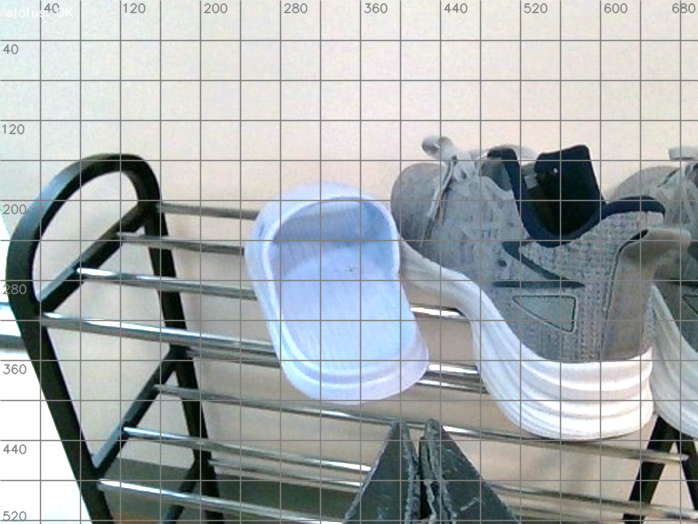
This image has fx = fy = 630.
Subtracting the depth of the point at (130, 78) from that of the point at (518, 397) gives -24.1 centimeters.
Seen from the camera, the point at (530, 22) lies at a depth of 48.8 centimeters.
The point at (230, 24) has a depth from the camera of 52.5 centimeters.
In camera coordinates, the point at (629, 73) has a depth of 49.4 centimeters.
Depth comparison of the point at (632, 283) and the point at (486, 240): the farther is the point at (486, 240).
